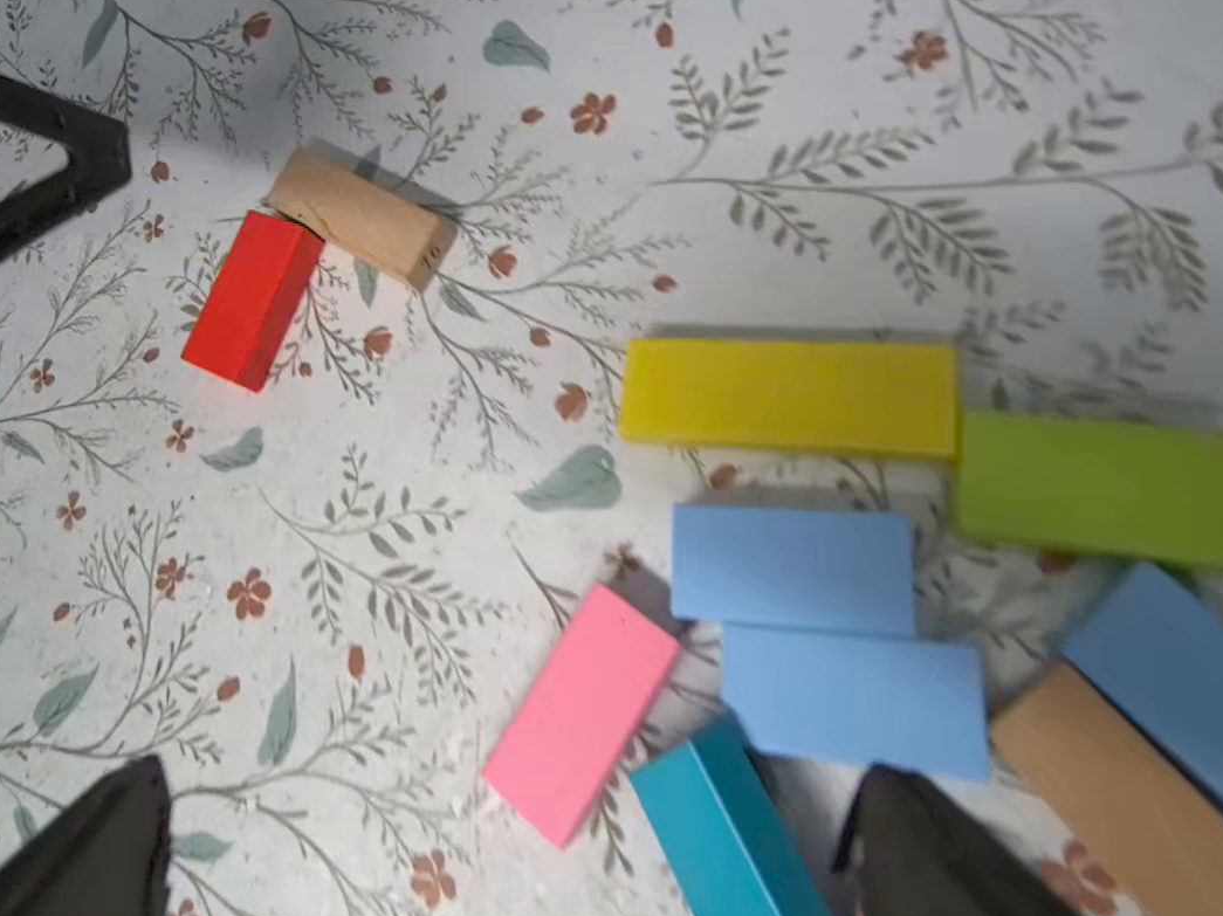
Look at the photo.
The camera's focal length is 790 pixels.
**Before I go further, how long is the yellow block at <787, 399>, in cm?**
9.0 centimeters

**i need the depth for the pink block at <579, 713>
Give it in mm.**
214 millimeters

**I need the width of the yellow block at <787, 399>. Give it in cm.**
3.0 centimeters

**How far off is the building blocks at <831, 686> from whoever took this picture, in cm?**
19.7 centimeters

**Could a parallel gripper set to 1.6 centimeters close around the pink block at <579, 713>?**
no

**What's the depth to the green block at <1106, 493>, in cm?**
19.0 centimeters

